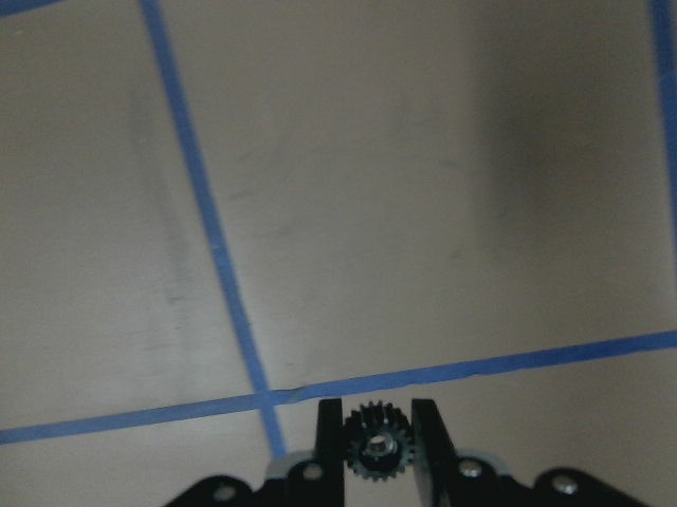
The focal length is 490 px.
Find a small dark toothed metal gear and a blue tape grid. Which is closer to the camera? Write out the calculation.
Small dark toothed metal gear: at (377, 428), depth ≈ 14.1 cm
Blue tape grid: at (264, 398), depth ≈ 29.1 cm
Comparison: 14.1 < 29.1
Closer to the camera: small dark toothed metal gear
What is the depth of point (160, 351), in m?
0.289
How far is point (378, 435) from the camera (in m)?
0.140
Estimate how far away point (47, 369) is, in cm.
29.8
